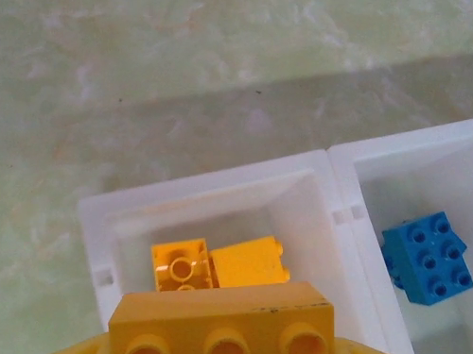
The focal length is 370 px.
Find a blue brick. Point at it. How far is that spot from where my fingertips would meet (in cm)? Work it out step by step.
Where the fingertips would meet: at (224, 334), depth ≈ 9.5 cm
Blue brick: at (423, 251), depth ≈ 21.4 cm
Forward = object depth − fingertip depth = 21.4 − 9.5 = 11.9 cm
Right of the fingertips ≈ 11.7 cm
Down from the fingertips ≈ -1.1 cm
Straight-line distance = √(forward² + right² + down²) = √(11.9² + 11.7² + (-1.1)²) = 16.7 cm
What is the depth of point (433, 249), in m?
0.21
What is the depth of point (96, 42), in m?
0.25
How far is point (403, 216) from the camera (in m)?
0.27
